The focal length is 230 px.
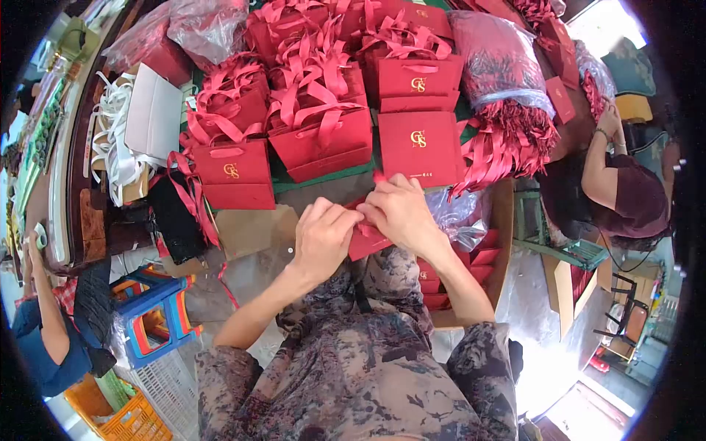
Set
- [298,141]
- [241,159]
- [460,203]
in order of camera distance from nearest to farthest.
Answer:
[298,141] → [241,159] → [460,203]

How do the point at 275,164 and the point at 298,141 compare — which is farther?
the point at 275,164

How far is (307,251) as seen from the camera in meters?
0.29

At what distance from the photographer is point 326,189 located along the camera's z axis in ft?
1.38

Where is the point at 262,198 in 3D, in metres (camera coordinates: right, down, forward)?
(-0.146, -0.037, 0.391)

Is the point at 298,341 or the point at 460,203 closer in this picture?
the point at 298,341

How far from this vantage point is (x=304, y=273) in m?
0.30

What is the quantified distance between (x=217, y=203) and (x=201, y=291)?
798 millimetres

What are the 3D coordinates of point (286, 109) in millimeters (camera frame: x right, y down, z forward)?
(-77, -149, 276)

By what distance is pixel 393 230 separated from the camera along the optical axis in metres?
0.29

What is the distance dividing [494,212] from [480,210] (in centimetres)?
18.7

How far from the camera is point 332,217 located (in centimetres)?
29.6

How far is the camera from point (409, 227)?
0.931 ft

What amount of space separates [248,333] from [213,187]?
0.887 feet

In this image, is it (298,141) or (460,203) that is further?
(460,203)

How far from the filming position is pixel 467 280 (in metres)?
0.30

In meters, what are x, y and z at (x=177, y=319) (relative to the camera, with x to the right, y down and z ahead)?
(-0.739, 0.447, 0.734)

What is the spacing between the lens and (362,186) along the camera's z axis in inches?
17.42

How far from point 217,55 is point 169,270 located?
19.81 inches

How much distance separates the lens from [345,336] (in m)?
0.31

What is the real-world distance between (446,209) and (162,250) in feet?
2.74

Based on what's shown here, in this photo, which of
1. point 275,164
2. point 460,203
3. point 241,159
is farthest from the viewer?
point 460,203

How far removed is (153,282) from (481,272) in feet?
4.69
